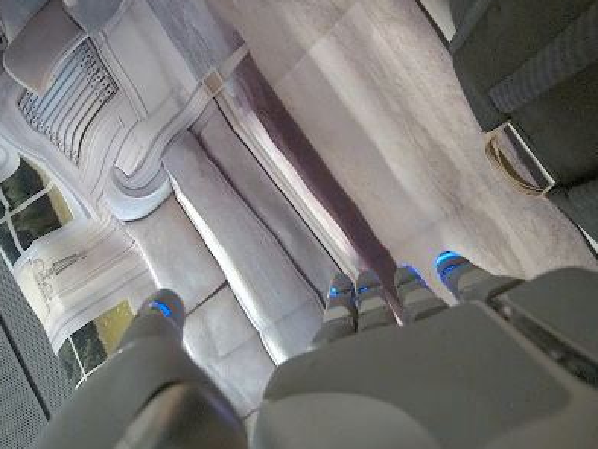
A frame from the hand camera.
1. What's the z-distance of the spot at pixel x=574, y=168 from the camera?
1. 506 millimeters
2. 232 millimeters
2
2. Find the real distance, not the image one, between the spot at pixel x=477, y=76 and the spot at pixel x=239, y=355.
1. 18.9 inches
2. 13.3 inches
1
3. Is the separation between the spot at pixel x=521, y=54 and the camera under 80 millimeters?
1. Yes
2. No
2
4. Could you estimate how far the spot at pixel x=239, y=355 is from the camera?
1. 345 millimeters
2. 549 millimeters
2
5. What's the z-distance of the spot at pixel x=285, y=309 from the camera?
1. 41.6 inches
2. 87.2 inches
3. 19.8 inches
3
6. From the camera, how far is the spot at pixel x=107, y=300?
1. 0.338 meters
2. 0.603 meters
2
